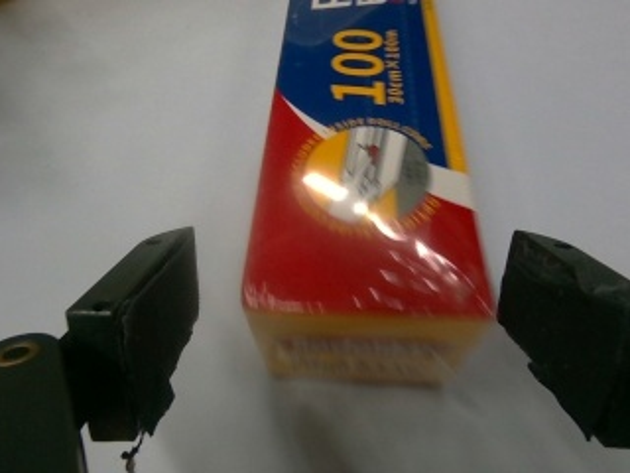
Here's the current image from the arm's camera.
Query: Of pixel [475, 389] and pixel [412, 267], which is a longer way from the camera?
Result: Pixel [475, 389].
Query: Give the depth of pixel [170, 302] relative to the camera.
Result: 83 millimeters.
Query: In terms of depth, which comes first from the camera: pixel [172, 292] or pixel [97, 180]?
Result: Pixel [172, 292].
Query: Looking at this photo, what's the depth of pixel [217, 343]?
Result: 140 millimeters.
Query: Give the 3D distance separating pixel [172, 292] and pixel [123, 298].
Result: 16 millimeters.
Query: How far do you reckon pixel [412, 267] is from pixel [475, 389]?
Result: 63 millimeters.
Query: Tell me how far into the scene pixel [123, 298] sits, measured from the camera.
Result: 68 millimeters.
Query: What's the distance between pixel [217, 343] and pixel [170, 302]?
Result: 62 millimeters.
